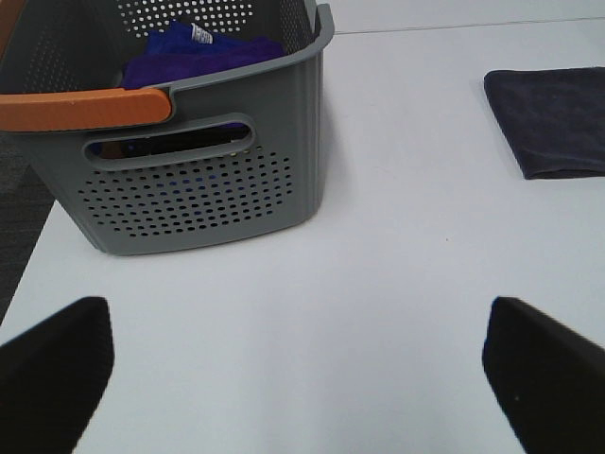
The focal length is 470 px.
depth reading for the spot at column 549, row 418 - 3.8 inches
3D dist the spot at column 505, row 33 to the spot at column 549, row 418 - 26.3 inches
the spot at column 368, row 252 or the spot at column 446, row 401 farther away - The spot at column 368, row 252
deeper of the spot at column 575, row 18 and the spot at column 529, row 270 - The spot at column 575, row 18
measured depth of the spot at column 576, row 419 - 3.4 inches
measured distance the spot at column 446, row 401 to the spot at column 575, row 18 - 23.4 inches
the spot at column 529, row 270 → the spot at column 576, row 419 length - 14.0 inches
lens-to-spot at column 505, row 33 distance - 25.7 inches
